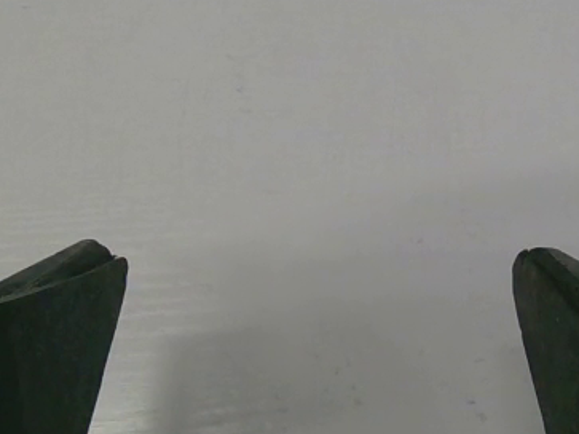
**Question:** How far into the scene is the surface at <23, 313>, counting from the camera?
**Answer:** 10.7 centimeters

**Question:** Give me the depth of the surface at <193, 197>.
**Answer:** 22.1 centimeters

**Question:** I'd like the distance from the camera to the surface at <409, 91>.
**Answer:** 23.9 centimeters

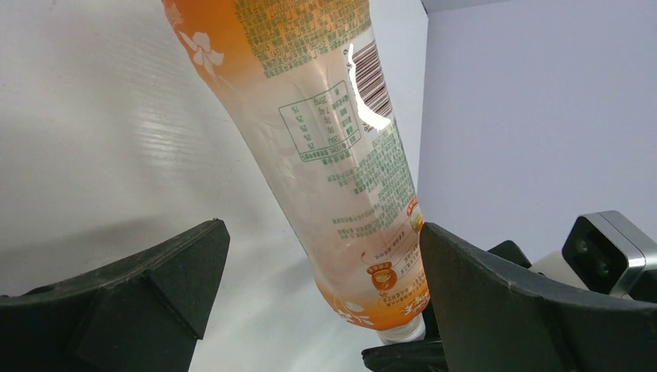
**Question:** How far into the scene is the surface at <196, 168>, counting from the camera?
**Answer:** 19.5 centimeters

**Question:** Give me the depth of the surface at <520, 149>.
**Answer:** 66.5 centimeters

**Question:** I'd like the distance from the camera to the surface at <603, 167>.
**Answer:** 60.4 centimeters

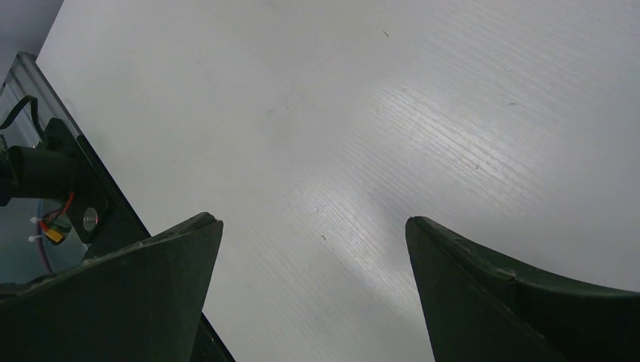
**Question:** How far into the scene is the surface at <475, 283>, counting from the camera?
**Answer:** 8.5 centimeters

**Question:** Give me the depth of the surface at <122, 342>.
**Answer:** 7.6 centimeters

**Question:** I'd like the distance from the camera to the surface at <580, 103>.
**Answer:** 19.7 centimeters

